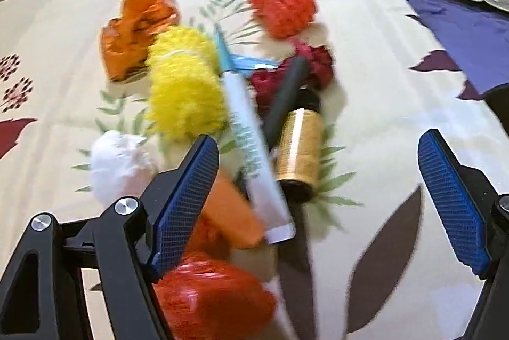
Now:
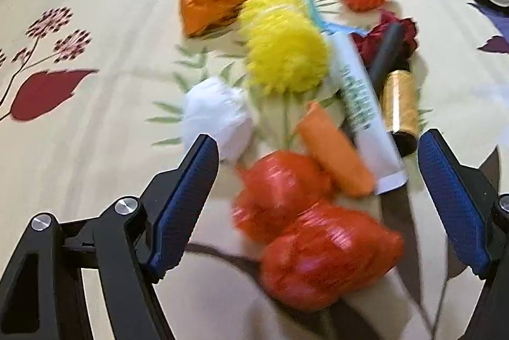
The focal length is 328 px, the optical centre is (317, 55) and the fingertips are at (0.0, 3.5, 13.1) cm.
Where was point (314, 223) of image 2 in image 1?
[185, 277]
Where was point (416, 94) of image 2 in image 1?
[324, 132]
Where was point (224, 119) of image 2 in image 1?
[119, 172]
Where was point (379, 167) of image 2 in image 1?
[268, 218]
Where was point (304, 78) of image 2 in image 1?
[203, 123]
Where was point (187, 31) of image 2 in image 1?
[110, 76]
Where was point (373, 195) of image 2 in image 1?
[265, 246]
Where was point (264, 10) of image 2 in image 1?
[163, 57]
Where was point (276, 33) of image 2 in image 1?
[166, 83]
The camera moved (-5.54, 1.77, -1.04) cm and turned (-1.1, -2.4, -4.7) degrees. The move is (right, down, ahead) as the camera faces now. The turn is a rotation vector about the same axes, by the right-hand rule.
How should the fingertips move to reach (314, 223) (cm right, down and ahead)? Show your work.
Match in image 1: (185, 277)
Lens distortion: too large to triangulate
Estimated depth ≈ 11.0 cm
Right of the camera ≈ -0.1 cm
Down from the camera ≈ 6.2 cm
From the fingertips = (right, down, depth) − fingertips = (-0.1, 6.2, 11.0) − (0.0, 3.5, 13.1) = (-0.1, 2.7, -2.1) cm
Between the fingers? no
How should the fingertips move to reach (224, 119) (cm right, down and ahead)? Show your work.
Match in image 1: (119, 172)
Lens distortion: too large to triangulate
Estimated depth ≈ 15.3 cm
Right of the camera ≈ -4.5 cm
Down from the camera ≈ 3.1 cm
From the fingertips = (right, down, depth) − fingertips = (-4.5, 3.1, 15.3) − (0.0, 3.5, 13.1) = (-4.5, -0.4, 2.2) cm
Between the fingers? no
